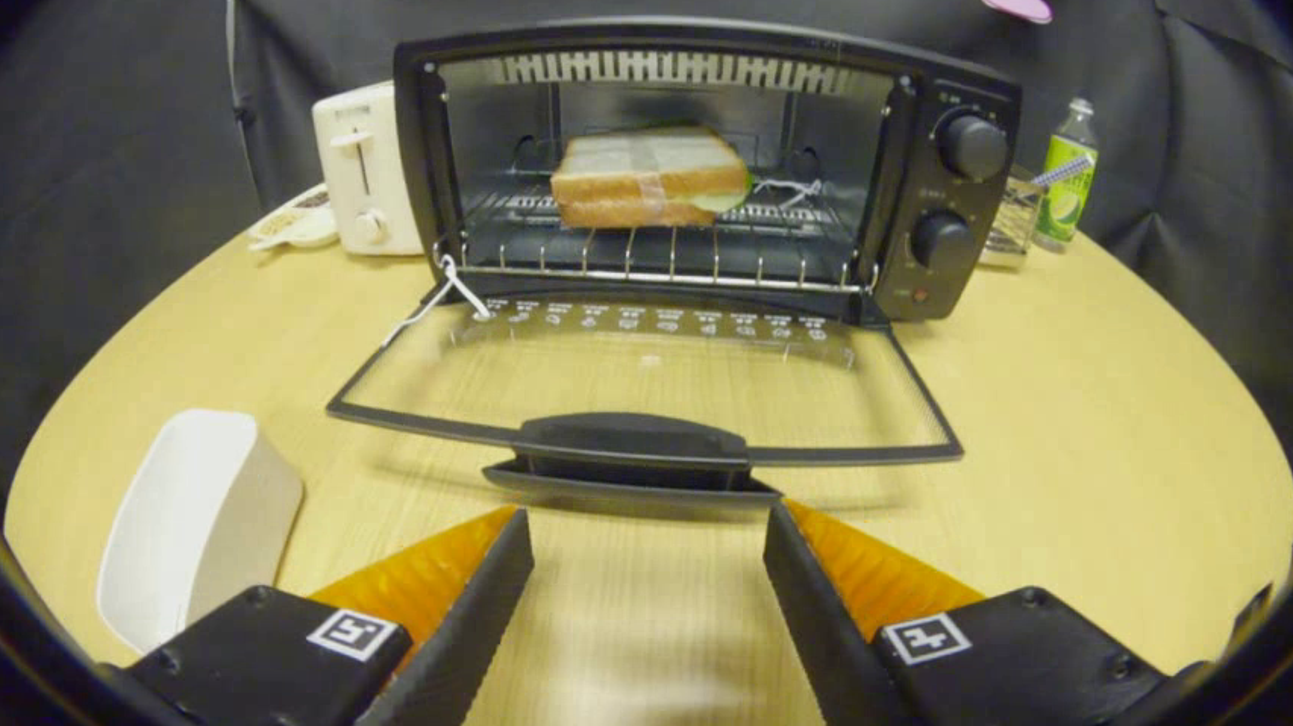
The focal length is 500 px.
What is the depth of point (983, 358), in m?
0.288
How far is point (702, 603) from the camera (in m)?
0.161
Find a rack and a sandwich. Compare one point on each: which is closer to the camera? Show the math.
Rack: at (646, 249), depth ≈ 31.3 cm
Sandwich: at (651, 178), depth ≈ 25.1 cm
Depths: 25.1 < 31.3
Answer: sandwich
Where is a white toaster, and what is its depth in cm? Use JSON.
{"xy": [361, 168], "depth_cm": 31.8}
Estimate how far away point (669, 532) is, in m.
0.189
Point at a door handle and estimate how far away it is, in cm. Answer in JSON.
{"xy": [631, 438], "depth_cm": 17.5}
